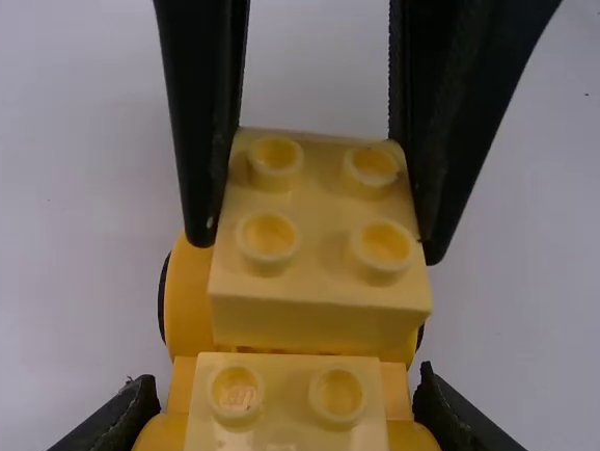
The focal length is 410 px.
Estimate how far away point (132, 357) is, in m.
0.111
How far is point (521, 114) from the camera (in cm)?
17.4
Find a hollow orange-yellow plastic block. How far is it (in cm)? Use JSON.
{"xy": [317, 270], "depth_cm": 6.1}
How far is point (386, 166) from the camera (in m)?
0.070
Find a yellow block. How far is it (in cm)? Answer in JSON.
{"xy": [284, 426], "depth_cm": 6.1}
